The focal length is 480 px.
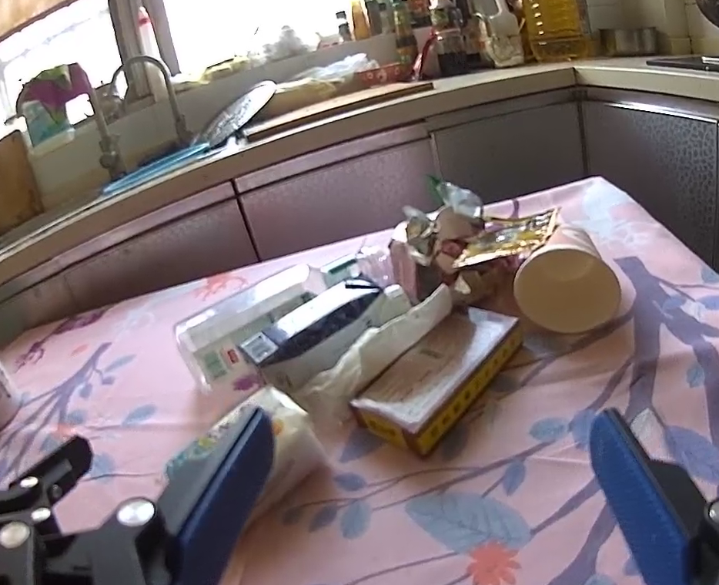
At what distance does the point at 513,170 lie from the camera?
37.82 inches

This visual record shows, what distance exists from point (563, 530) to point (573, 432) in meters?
0.068

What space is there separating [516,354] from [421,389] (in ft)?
0.278

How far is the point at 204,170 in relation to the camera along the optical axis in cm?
79.7

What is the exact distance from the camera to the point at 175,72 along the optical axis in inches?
50.80

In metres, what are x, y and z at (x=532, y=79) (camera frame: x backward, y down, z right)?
(-0.885, -0.453, 0.352)

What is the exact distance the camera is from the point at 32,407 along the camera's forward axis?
0.478 metres

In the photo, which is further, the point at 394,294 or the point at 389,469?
the point at 394,294

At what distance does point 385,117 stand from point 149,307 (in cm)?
53.2

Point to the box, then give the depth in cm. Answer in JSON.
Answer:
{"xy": [446, 374], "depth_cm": 29.6}

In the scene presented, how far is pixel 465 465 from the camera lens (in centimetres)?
26.0

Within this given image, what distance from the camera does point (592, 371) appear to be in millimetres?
283

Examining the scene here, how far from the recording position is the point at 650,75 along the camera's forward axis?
0.694 m

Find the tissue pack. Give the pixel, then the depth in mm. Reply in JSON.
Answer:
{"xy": [299, 436], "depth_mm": 275}

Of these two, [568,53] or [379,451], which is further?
[568,53]

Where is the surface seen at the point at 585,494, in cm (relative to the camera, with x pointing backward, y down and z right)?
(-21.4, 10.8, 11.6)

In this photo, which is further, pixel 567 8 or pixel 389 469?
pixel 567 8

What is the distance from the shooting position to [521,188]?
98.1 cm

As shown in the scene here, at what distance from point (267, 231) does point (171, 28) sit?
916 mm
